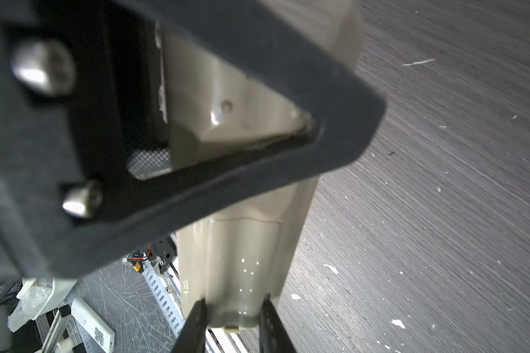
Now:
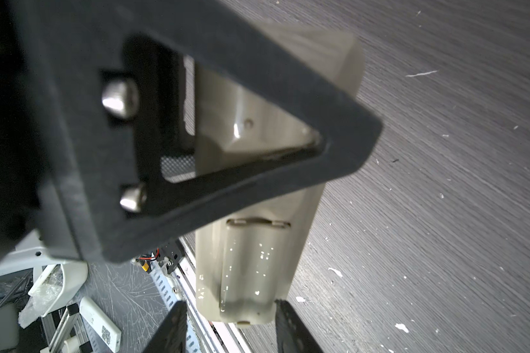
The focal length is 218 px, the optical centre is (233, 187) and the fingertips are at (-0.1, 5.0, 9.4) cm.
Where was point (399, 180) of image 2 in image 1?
[395, 174]
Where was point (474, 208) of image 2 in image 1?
[471, 201]
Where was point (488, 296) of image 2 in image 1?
[485, 290]
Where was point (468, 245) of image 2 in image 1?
[465, 239]
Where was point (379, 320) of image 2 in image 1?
[375, 316]
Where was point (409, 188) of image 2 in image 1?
[405, 182]
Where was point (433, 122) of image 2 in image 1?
[430, 113]
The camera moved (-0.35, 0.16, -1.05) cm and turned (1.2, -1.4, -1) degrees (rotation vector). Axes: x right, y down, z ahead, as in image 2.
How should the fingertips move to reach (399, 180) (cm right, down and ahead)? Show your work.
Same point in image 1: (395, 174)
Lens distortion: small
Corrected for the turn = (395, 174) rotated by (-1.2, 1.4, 1) degrees = (403, 181)
Disparity in x = 403 − 399 = 4 px, too small to triangulate
Depth by eye ≈ 22.4 cm
Right of the camera = (x − centre x) × depth ÷ focal length = (399 − 233) × 22.4 ÷ 218 = 17.1 cm
Down from the camera = (y − centre y) × depth ÷ focal length = (180 − 187) × 22.4 ÷ 218 = -0.7 cm
From the fingertips = (right, down, depth) − fingertips = (17.1, -0.7, 22.4) − (-0.1, 5.0, 9.4) = (17.2, -5.7, 13.0) cm
Would the fingertips close on that exact spot? no
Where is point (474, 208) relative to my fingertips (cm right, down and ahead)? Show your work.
Same point in image 1: (471, 201)
Lens distortion: small
Corrected for the turn = (471, 201) rotated by (-1.2, 1.4, 1) degrees = (483, 210)
Disparity in x = 483 − 474 = 9 px, too small to triangulate
Depth by eye ≈ 19.5 cm
Right of the camera ≈ 21.7 cm
Down from the camera ≈ 1.7 cm
From the fingertips = (right, down, depth) − fingertips = (21.7, 1.7, 19.5) − (-0.1, 5.0, 9.4) = (21.8, -3.3, 10.1) cm
Would the fingertips close on that exact spot? no
